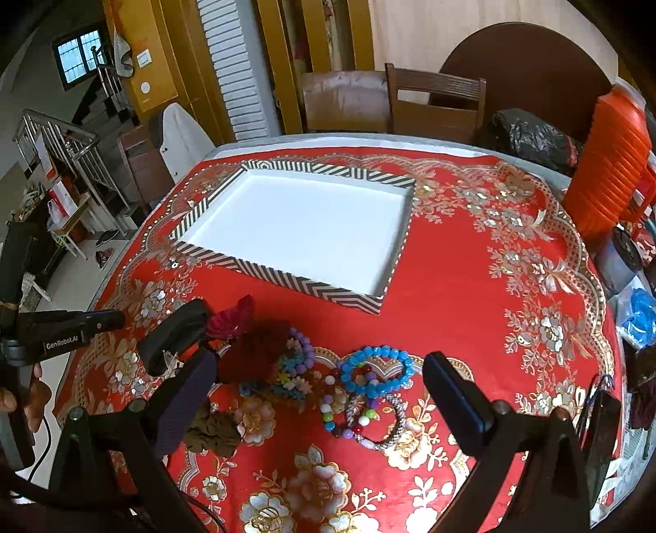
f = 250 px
Along the camera's viewing axis, the red floral bench at x=471, y=295 is 26.0cm out.
Along the camera's viewing axis, the spot at x=463, y=228 is 32.5cm out.
Along the camera's viewing axis, the spot at x=342, y=302 is 27.0cm out.
Along the camera's viewing axis, the spot at x=209, y=121 is 96.8cm out.
Along the camera's viewing axis, the spot at x=317, y=459 is 18.4cm out.
Along the camera's viewing axis, the spot at x=395, y=353 is 22.9cm out.
Measured from the camera, the spot at x=193, y=440 is 18.8cm away.
